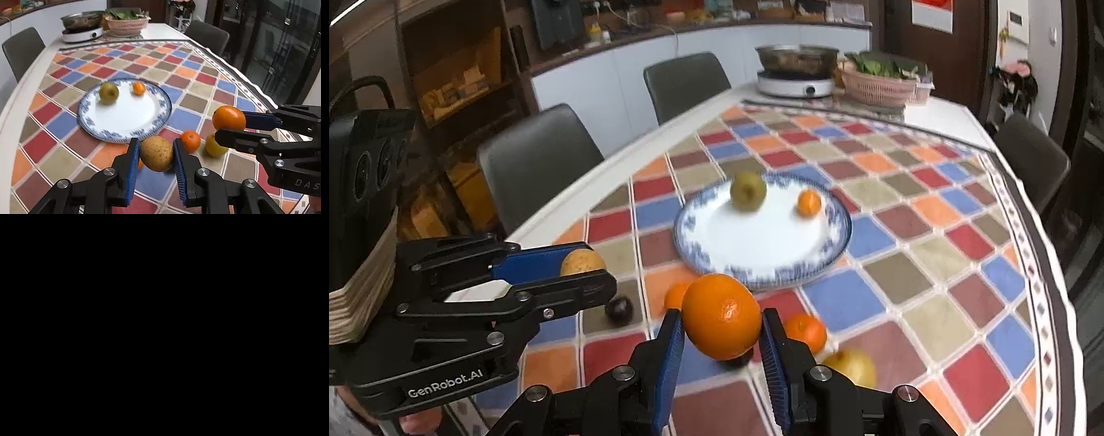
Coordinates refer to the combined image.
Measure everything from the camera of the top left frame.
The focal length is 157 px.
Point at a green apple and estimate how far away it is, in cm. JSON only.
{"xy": [108, 93], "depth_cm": 34.6}
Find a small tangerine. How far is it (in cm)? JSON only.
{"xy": [139, 88], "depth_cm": 38.9}
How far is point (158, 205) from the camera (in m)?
0.201
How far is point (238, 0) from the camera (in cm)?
205.3
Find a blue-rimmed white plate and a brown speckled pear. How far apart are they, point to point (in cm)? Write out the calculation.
Blue-rimmed white plate: at (127, 120), depth ≈ 33.3 cm
Brown speckled pear: at (157, 153), depth ≈ 10.8 cm
Gap in the image plane ≈ 6.2 cm
Depth gap = 33.3 - 10.8 = 22.5 cm
Straight-line distance = sqrt(gap in the image plane^2 + depth gap^2) = sqrt(6.2^2 + 22.5^2) = 23.3 cm
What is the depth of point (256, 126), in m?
0.141
